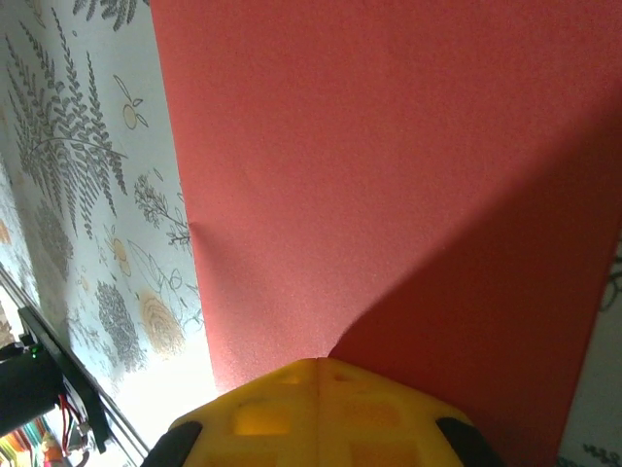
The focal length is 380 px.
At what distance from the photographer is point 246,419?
0.070 metres

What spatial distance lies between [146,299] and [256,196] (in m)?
0.099

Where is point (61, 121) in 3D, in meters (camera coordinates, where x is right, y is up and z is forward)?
(-0.112, 0.050, 0.167)

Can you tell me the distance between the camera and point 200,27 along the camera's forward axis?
0.086m

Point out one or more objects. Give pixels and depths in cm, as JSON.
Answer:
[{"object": "red paper", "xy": [368, 176], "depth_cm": 6.7}]

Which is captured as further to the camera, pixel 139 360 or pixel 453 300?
pixel 139 360

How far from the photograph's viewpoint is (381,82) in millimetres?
60

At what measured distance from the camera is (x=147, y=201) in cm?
13.2

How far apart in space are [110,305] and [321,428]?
0.177 meters

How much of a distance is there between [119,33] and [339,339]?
107mm

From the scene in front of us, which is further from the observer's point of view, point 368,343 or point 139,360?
point 139,360

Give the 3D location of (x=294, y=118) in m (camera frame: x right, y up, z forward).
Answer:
(-0.004, 0.023, 0.075)

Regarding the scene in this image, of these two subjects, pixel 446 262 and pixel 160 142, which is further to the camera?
pixel 160 142

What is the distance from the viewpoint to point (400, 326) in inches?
2.86

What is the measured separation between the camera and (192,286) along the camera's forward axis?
0.128 metres

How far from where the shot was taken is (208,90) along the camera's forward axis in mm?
91

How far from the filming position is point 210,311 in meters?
0.124

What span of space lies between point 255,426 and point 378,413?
0.023 meters
